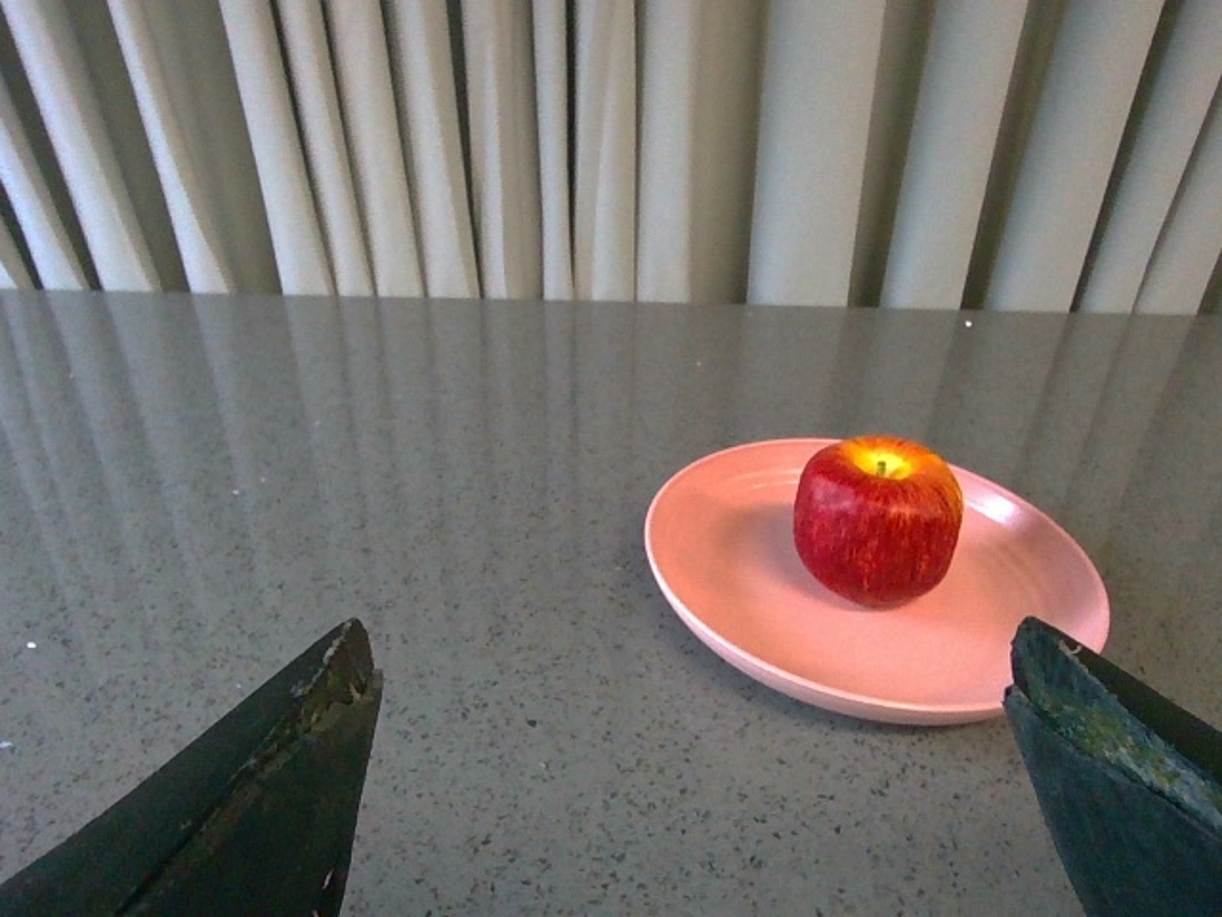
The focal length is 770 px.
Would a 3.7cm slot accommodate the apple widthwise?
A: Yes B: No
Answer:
B
